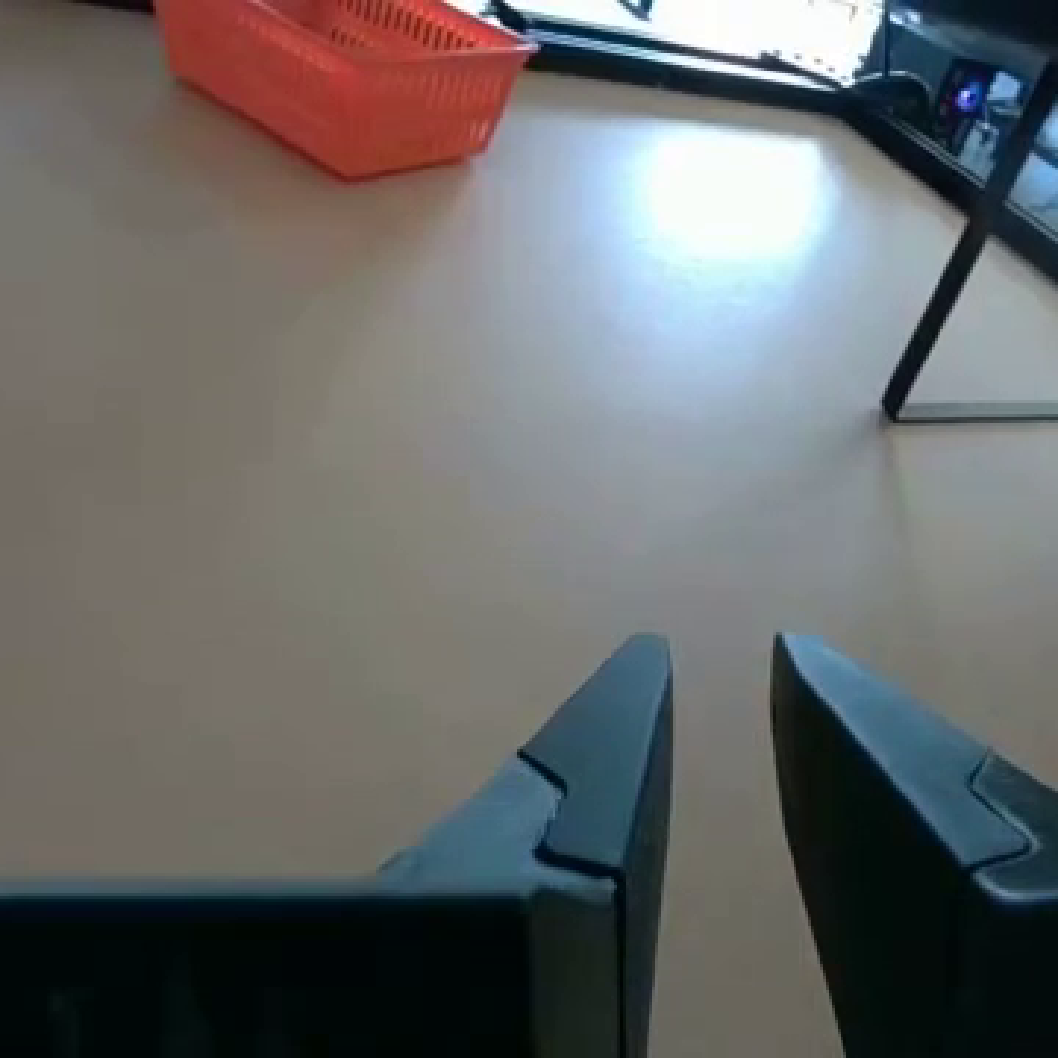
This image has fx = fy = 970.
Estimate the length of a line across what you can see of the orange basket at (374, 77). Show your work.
Physical size ≈ 13.8 cm
Edge pixels: (204, 89), (509, 89)
Size in the image = 509 - 204 = 305 px
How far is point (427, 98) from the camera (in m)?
0.41
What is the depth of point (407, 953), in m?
0.04
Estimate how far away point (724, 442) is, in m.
0.34
